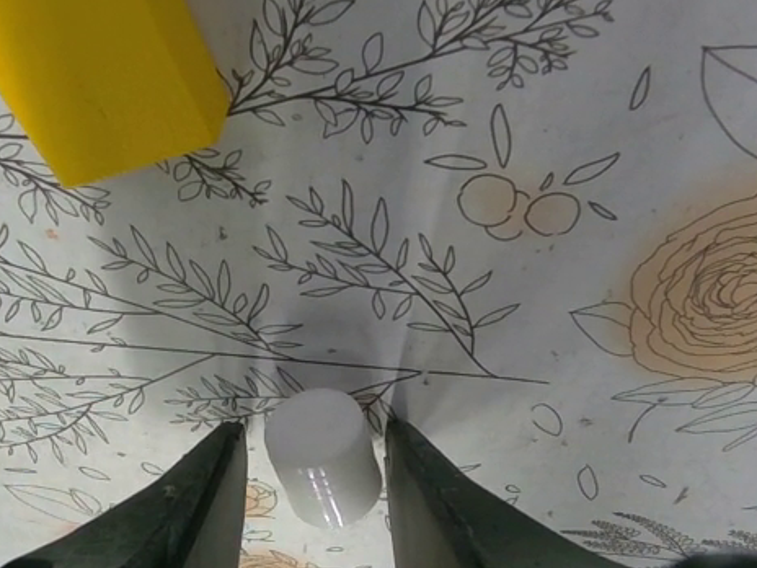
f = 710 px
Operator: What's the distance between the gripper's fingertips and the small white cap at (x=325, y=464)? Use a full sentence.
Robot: The distance from the fingertips to the small white cap at (x=325, y=464) is 0.013 m.
